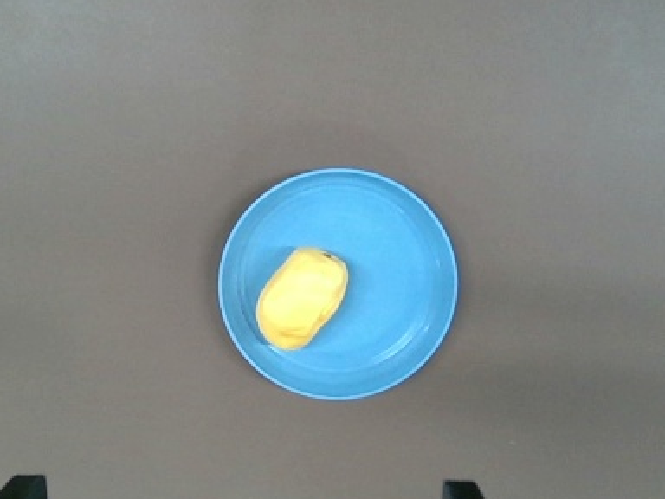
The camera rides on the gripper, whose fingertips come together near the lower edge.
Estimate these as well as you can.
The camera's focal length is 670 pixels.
Question: Which way is the plate at [402, 314] from the fingertips, left or right, and how far? [inches] No need to be exact.
Answer: Estimate: 4 inches right.

Question: tcp to the plate at [402, 314] along the approach axis, how far
[inches] No need to be exact.
Answer: The plate at [402, 314]: 16 inches.

